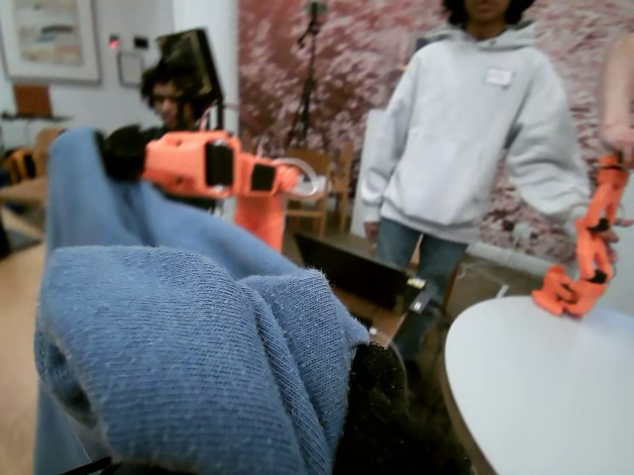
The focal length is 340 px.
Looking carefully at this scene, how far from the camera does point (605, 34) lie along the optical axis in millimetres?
2050

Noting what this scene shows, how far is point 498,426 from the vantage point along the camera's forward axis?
1.630 ft

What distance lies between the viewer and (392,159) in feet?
3.722

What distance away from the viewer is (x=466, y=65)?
939 millimetres

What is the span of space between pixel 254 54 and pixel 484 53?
8.302 ft

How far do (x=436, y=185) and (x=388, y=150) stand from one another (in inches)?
7.70

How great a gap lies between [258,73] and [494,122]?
2558 mm

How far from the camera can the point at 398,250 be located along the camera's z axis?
3.989 feet

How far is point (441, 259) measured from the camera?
117.5 cm

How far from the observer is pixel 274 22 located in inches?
111.34

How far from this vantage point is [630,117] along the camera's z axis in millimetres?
748

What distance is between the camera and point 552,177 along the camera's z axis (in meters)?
0.950

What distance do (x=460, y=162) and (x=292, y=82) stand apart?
230.7cm

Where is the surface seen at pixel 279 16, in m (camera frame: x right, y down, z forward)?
(-0.304, -1.770, 2.797)

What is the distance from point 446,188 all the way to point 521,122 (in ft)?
0.858

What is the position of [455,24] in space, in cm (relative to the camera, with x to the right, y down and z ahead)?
(38.3, -58.3, 95.6)

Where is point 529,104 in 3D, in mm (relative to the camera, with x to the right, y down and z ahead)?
(578, -353, 937)

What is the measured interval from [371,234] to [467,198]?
1.197ft
